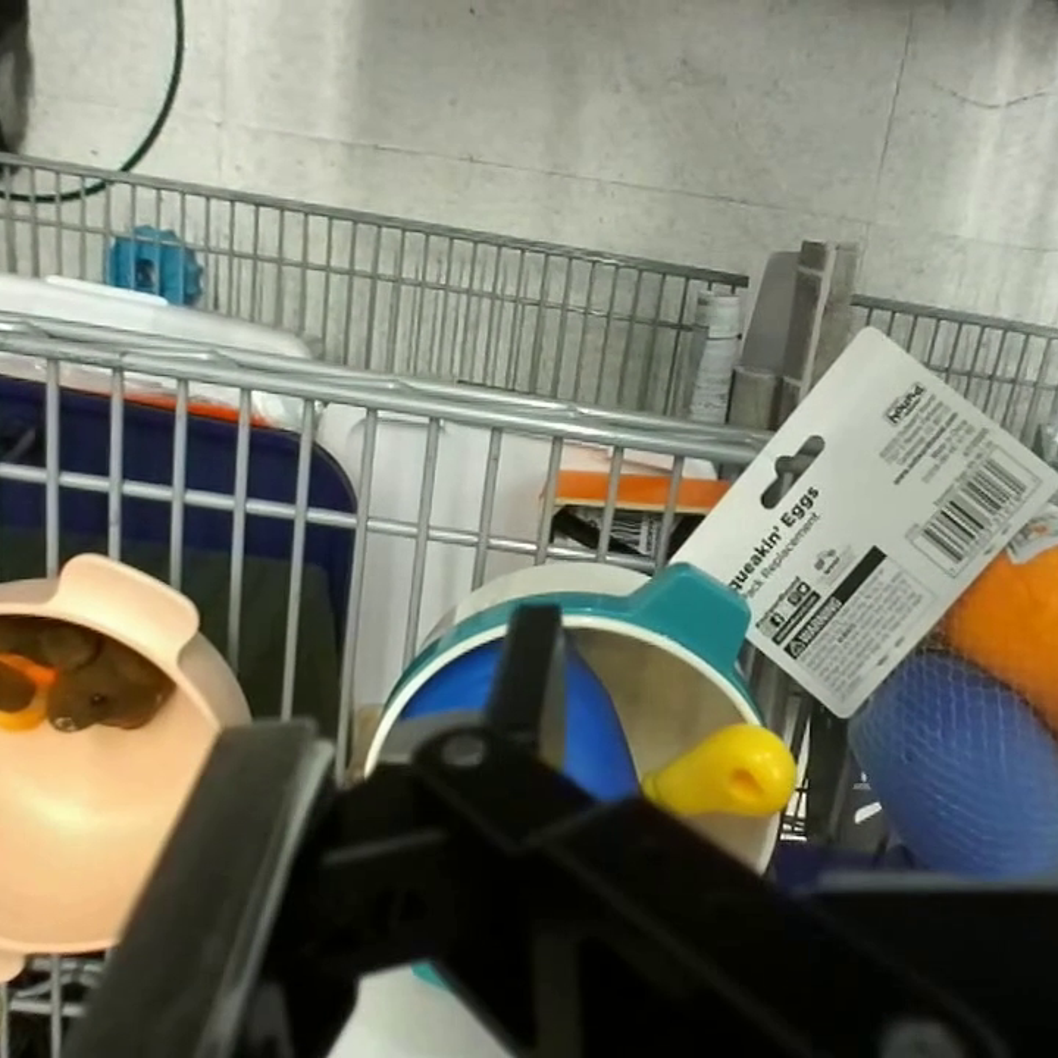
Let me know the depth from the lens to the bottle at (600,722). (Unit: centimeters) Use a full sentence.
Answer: The camera is separated from the bottle at (600,722) by 32.2 cm.
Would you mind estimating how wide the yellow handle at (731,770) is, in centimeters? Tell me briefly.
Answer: The yellow handle at (731,770) has a width of 2.6 cm.
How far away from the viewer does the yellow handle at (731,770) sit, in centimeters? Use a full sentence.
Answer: From the lens, the yellow handle at (731,770) is about 30.7 cm away.
